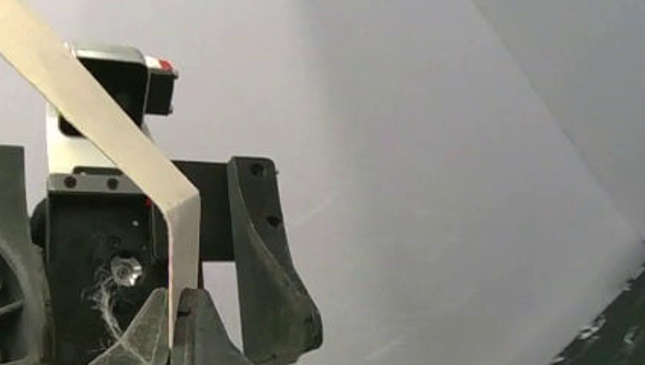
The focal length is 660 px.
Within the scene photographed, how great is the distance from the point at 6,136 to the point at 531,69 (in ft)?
2.015

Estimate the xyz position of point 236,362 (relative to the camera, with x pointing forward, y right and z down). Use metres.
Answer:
(0.095, -0.013, 0.027)

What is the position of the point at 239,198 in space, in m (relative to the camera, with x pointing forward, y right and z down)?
(0.301, -0.039, 0.007)

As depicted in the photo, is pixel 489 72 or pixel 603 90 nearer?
pixel 603 90

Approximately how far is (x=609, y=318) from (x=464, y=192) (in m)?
0.223

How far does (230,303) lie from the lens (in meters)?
0.706

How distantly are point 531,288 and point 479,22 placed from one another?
1.097ft

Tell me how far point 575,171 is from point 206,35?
49.4 centimetres

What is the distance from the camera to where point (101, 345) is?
0.268 meters

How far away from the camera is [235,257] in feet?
0.985

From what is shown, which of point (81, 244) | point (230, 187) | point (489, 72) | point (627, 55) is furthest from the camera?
point (489, 72)

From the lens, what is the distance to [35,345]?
0.196 metres

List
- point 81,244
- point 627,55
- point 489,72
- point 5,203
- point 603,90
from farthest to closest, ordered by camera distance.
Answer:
point 489,72 > point 603,90 > point 627,55 > point 81,244 > point 5,203

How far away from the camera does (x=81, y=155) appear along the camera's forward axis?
30.7 centimetres

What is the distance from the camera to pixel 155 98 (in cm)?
32.3

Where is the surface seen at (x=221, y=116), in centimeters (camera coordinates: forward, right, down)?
(73.0, -11.4, -7.3)

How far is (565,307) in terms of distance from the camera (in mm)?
891

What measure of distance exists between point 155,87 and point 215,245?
84 mm

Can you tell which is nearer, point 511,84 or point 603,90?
point 603,90

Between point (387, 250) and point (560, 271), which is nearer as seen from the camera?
point (387, 250)

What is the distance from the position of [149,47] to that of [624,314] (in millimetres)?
624

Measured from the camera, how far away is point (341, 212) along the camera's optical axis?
78.2cm

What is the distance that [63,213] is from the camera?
0.291 metres
